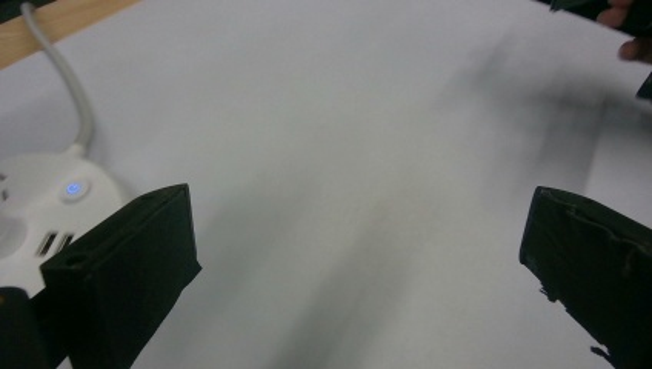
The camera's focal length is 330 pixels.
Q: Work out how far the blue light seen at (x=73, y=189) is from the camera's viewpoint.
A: roughly 186 mm
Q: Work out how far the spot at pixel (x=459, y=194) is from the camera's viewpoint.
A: roughly 241 mm
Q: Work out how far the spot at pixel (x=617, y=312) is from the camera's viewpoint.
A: roughly 63 mm
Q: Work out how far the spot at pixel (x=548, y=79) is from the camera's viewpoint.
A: roughly 322 mm
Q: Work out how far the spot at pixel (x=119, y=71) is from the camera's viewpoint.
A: roughly 283 mm
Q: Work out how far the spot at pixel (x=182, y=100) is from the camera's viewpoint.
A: roughly 271 mm
